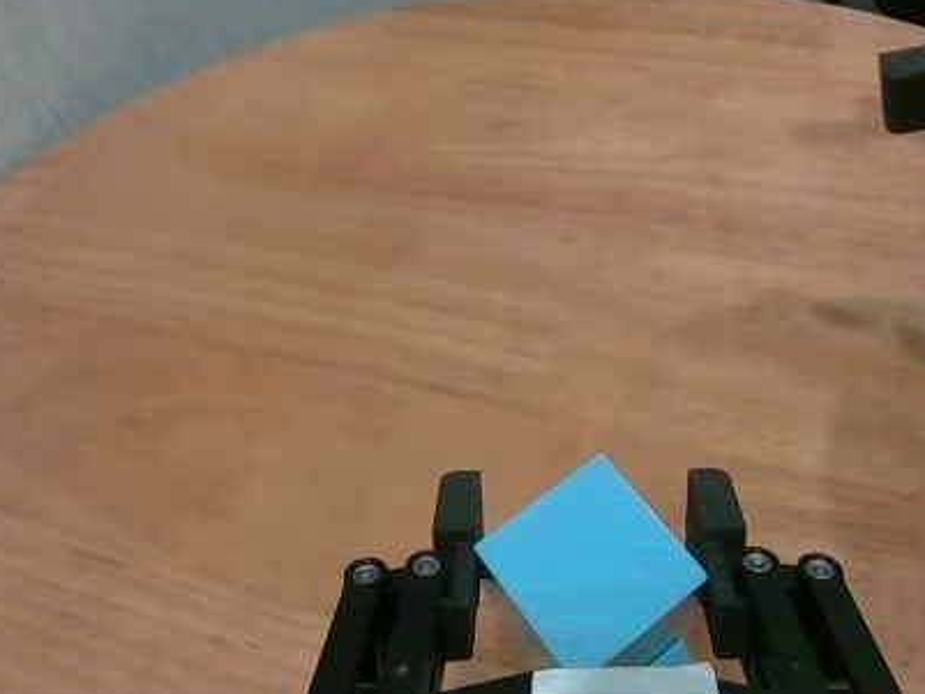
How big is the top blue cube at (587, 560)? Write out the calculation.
Physical size ~ 3.3 cm
Edges: (541, 499), (657, 653)
Apparent size = sqrt((657 - 541)**2 + (653 - 499)**2) = 193 px
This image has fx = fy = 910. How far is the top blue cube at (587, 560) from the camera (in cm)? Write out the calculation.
Distance = focal length * physical size / apparent size = 910 * 3.3 / 193 = 15.6 cm
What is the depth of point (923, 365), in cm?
28.3
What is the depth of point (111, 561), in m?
0.273
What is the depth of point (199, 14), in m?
0.461
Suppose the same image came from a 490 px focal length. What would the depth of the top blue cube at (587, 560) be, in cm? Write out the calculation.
Distance = focal length * physical size / apparent size = 490 * 3.3 / 193 = 8.4 cm
